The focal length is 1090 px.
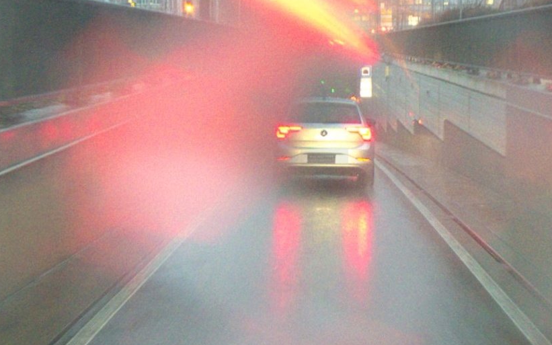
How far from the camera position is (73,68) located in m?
10.6

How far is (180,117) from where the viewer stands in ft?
55.3

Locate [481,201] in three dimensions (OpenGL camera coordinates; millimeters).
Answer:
(2845, -384, -15027)

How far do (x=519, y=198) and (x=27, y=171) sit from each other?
847cm

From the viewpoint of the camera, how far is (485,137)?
17.8 metres

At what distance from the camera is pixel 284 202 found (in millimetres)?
17200

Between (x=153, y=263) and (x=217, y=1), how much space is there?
30521mm

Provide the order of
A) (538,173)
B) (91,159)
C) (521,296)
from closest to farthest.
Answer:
(521,296) → (91,159) → (538,173)

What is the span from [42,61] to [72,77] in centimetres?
124

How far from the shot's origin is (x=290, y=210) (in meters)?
17.2

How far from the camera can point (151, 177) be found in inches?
535

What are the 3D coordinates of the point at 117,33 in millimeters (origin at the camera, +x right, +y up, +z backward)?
(-1828, 1535, -12603)

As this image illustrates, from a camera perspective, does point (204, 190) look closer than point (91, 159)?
No

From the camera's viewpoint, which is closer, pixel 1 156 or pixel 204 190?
pixel 1 156

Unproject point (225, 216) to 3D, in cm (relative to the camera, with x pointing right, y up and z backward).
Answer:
(-78, -65, -1707)

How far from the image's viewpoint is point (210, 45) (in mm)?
23062

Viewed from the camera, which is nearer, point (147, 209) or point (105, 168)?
point (105, 168)

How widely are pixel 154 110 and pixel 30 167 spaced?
6136 millimetres

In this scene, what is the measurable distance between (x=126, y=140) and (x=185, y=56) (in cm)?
686

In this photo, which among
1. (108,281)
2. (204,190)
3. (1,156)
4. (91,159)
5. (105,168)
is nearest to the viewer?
(1,156)

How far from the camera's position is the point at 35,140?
8381 mm

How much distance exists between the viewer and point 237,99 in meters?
27.2

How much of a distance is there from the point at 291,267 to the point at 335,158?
5.76ft
